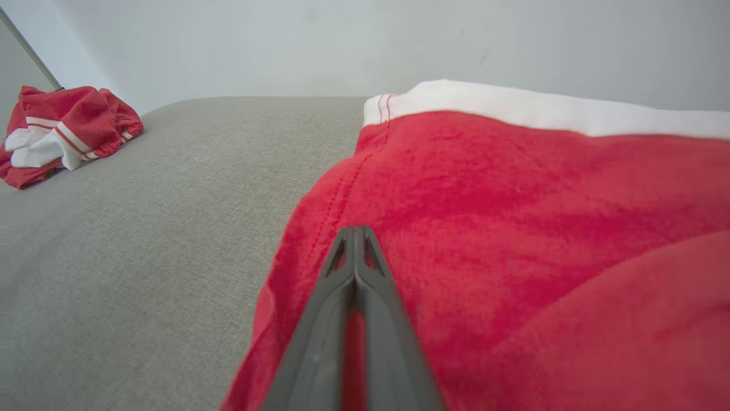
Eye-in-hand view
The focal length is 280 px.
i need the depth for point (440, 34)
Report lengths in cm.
41 cm.
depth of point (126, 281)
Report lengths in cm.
17 cm.
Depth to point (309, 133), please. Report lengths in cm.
26 cm.
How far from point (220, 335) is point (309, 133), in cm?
19 cm.
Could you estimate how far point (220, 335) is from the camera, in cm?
13 cm.
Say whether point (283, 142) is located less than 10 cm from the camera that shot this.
No.
